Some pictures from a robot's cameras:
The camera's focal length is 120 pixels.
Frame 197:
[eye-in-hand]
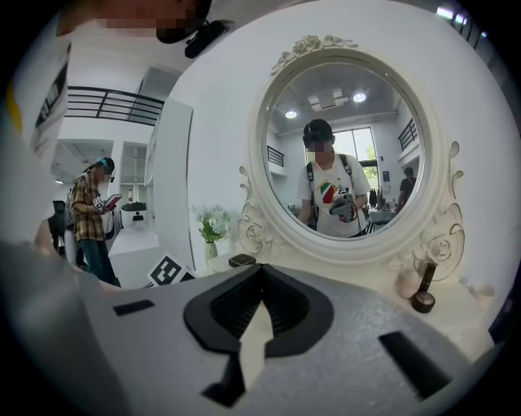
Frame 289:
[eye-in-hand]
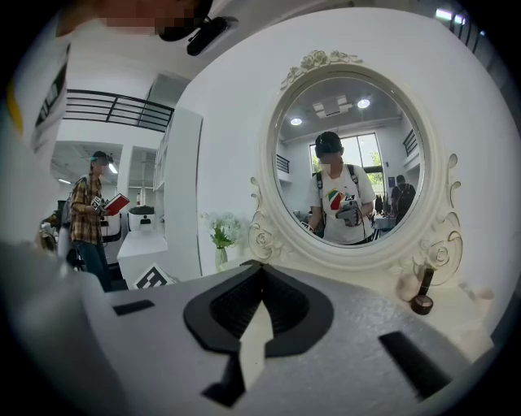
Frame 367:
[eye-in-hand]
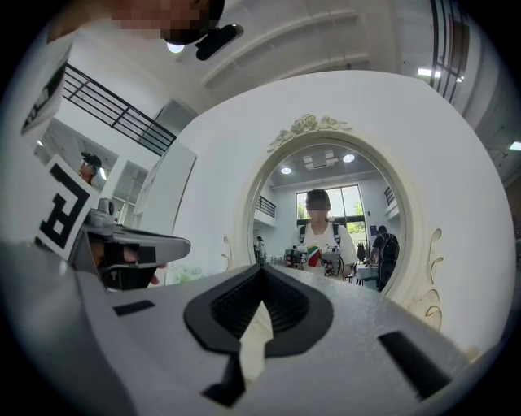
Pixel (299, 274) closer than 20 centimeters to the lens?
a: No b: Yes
b
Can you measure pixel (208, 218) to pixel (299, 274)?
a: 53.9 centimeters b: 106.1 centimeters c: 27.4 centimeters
a
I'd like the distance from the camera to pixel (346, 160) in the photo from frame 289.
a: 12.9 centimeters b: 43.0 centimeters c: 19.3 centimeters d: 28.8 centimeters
d
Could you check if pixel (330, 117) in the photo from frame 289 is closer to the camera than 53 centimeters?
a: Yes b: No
a
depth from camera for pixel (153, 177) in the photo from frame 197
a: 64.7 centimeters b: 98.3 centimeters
a
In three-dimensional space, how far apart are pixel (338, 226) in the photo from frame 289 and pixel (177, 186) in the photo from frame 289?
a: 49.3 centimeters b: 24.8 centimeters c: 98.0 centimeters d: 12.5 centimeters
c
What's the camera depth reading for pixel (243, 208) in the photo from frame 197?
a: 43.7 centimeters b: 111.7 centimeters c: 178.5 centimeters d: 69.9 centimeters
a
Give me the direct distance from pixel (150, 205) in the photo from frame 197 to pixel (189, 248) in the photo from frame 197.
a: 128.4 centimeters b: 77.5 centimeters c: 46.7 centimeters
b
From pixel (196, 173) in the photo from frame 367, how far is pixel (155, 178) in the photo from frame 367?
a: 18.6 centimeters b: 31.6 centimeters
b
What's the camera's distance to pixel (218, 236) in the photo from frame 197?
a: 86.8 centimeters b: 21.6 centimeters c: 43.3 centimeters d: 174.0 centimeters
c
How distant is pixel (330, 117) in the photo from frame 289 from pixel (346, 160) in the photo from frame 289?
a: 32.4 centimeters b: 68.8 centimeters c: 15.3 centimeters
c
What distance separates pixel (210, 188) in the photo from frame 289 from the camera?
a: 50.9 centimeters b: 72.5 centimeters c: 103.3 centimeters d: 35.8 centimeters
b
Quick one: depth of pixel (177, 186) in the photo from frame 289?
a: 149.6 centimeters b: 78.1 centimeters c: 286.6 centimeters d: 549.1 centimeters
b
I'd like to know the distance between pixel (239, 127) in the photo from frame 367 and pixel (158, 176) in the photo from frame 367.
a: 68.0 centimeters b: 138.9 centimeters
a
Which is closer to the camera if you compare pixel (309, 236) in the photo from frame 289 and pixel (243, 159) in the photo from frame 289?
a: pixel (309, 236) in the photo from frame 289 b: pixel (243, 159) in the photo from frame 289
a
